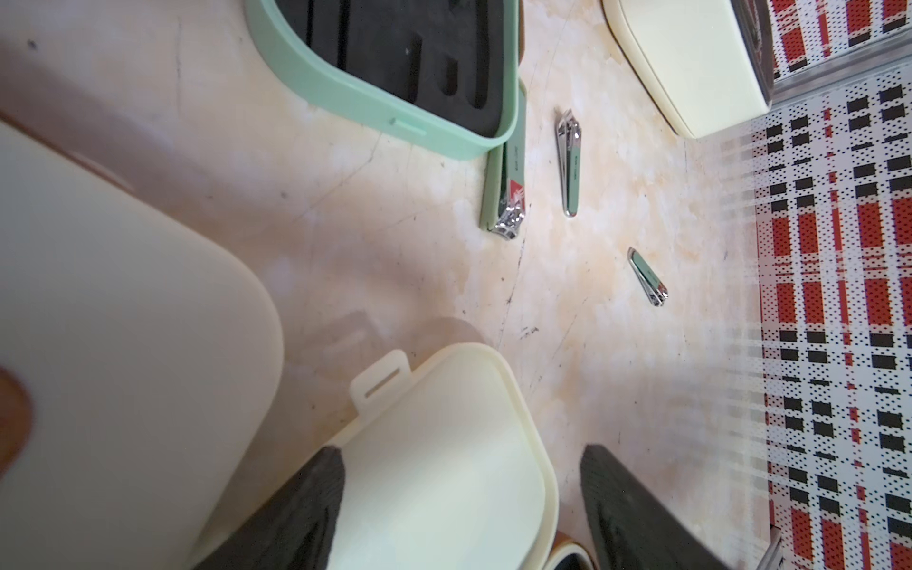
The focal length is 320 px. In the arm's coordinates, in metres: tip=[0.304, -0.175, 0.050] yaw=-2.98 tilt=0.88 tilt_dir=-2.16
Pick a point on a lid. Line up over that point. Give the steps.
Lid: at (451, 483)
Going straight down, the gripper lands at: (411, 438)
Gap right in the image ~ 0.017 m
Gap up in the image ~ -0.019 m
Image right, in the arm's axes = (cos(yaw), sin(yaw)) = (cos(-2.98), sin(-2.98)) = (-0.987, -0.161)
Image up, in the arm's axes = (-sin(yaw), cos(yaw)) = (0.161, -0.987)
Move = gap right * image right + gap up * image up = 0.017 * (-0.987, -0.161) + (-0.019) * (0.161, -0.987) = (-0.020, 0.016) m
New position = tip + move = (0.304, -0.175) + (-0.020, 0.016) = (0.284, -0.159) m
Length of the move = sqrt((-0.020)**2 + 0.016**2) = 0.026 m
Lined up to begin with (within 0.02 m)? 0.026 >= 0.02, so no
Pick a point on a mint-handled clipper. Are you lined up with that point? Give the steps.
Mint-handled clipper: at (568, 125)
Going straight down, the gripper lands at: (411, 438)
Gap right in the image ~ 0.100 m
Gap up in the image ~ 0.150 m
Image right, in the arm's axes = (cos(yaw), sin(yaw)) = (cos(-2.98), sin(-2.98)) = (-0.987, -0.161)
Image up, in the arm's axes = (-sin(yaw), cos(yaw)) = (0.161, -0.987)
Move = gap right * image right + gap up * image up = 0.100 * (-0.987, -0.161) + 0.150 * (0.161, -0.987) = (-0.075, -0.164) m
New position = tip + move = (0.304, -0.175) + (-0.075, -0.164) = (0.229, -0.339) m
Length of the move = sqrt((-0.075)**2 + (-0.164)**2) = 0.180 m
Lined up (within 0.02 m)? 0.180 >= 0.02, so no
